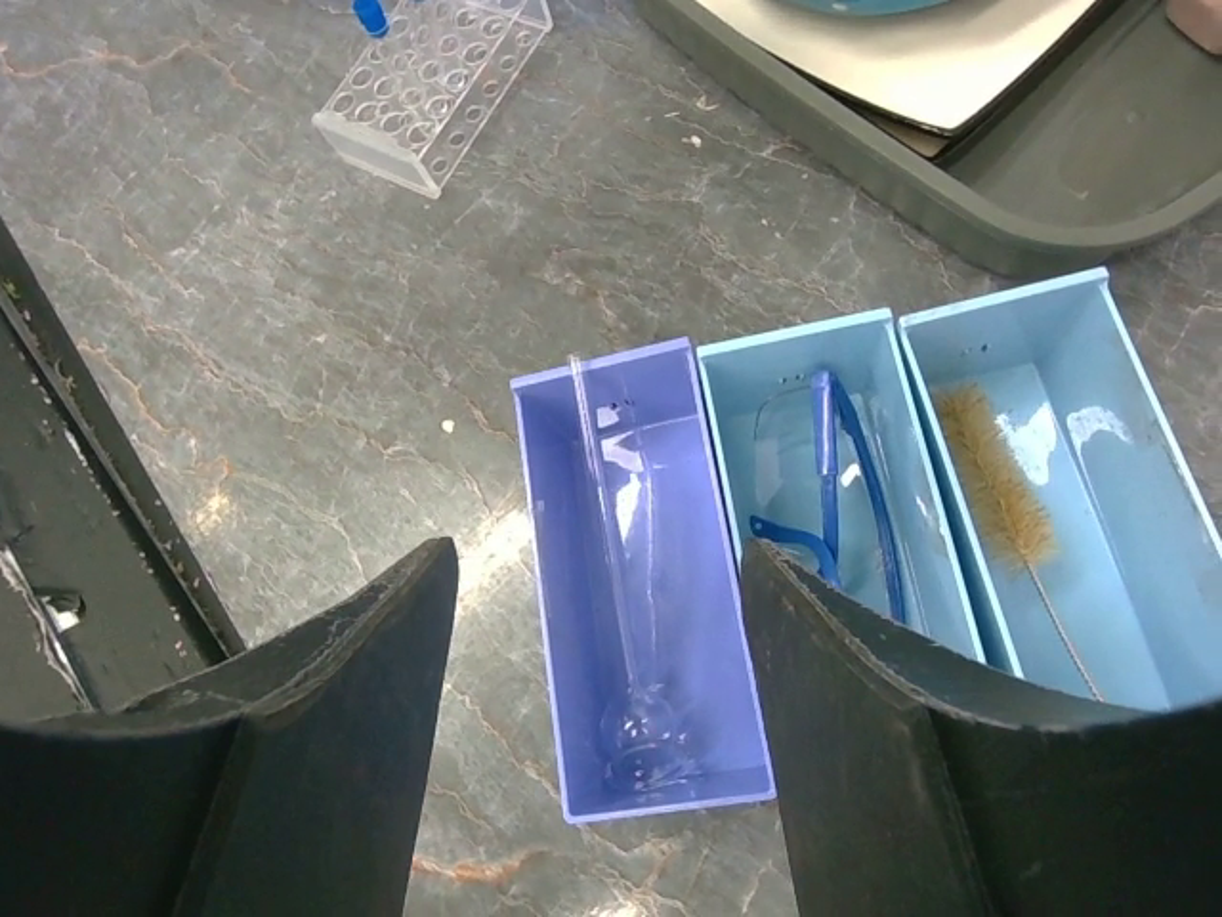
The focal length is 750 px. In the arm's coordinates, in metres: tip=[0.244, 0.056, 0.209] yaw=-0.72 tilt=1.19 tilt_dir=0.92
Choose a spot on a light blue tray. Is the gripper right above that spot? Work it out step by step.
Light blue tray: at (1135, 574)
Where the gripper would land: (682, 642)
Gap right in the picture ≈ 0.180 m
Gap up in the picture ≈ 0.019 m
Picture right, in the arm's axes = (cos(yaw), sin(yaw)) = (cos(-0.72), sin(-0.72)) = (0.752, -0.659)
Picture up, in the arm's axes = (-sin(yaw), cos(yaw)) = (0.659, 0.752)
Move = gap right × picture right + gap up × picture up = 0.180 × (0.752, -0.659) + 0.019 × (0.659, 0.752) = (0.148, -0.104) m
New position = tip + move = (0.244, 0.056) + (0.148, -0.104) = (0.392, -0.048) m
Distance to move = √(0.148² + (-0.104)²) = 0.181 m
Lined up (within 0.02 m)? 0.181 ≥ 0.02, so no
